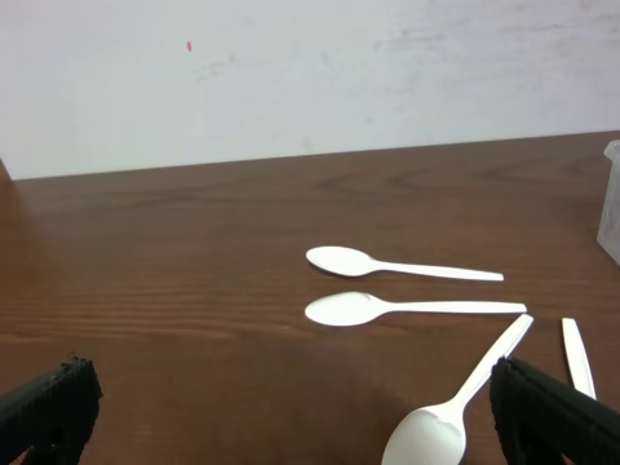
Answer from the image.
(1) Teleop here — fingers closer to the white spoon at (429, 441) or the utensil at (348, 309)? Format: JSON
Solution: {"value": "white spoon"}
